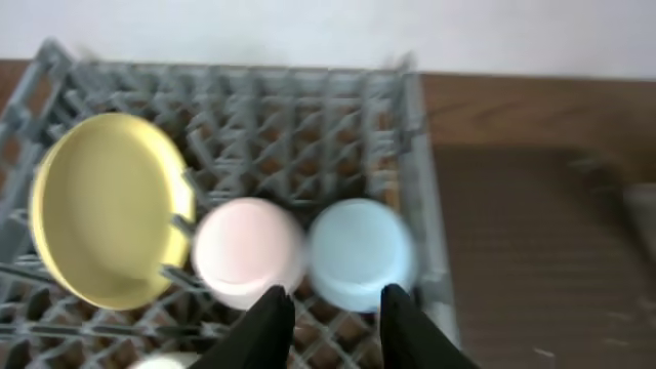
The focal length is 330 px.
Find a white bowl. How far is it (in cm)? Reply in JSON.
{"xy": [246, 251], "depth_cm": 32.2}
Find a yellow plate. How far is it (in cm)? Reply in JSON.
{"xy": [103, 209], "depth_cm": 31.2}
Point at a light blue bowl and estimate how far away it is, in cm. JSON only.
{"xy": [358, 251], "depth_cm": 32.3}
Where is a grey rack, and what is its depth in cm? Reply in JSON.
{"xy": [306, 113], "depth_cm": 50.7}
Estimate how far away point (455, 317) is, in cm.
39.1
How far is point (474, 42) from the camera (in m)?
0.52
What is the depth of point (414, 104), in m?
0.41
